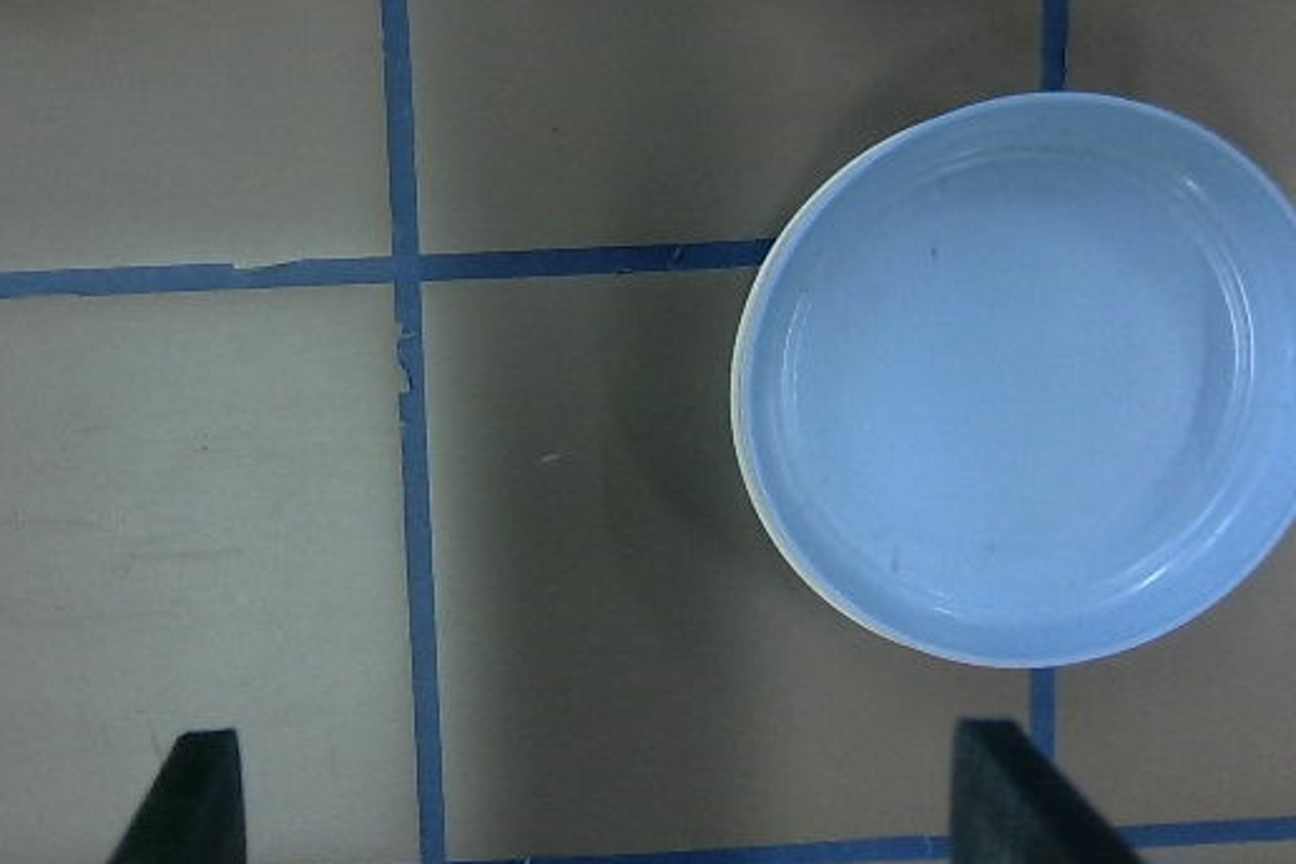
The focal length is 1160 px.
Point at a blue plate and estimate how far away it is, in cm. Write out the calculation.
Position in the image: (1020, 380)
Opposite edges: (1013, 96), (1013, 666)
Size in pixels = 666 − 96 = 570 px
Actual size ≈ 20.7 cm
Depth = focal length × actual size / size in pixels = 1160 × 20.7 / 570 = 42.1 cm
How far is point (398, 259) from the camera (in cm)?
43.8
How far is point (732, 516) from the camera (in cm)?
45.0
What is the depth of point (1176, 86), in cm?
43.4
